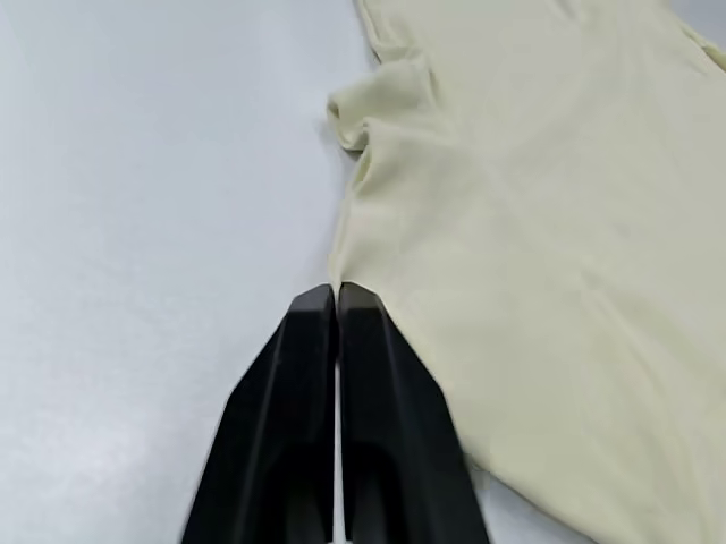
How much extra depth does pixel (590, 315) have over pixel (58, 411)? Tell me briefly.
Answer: 5.2 centimeters farther.
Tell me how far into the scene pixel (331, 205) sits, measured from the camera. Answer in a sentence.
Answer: It's 14.6 centimeters away.
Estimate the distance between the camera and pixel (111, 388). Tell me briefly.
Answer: Estimated at 10.1 centimeters.
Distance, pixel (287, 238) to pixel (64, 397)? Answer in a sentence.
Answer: I'd say 8.3 centimeters.
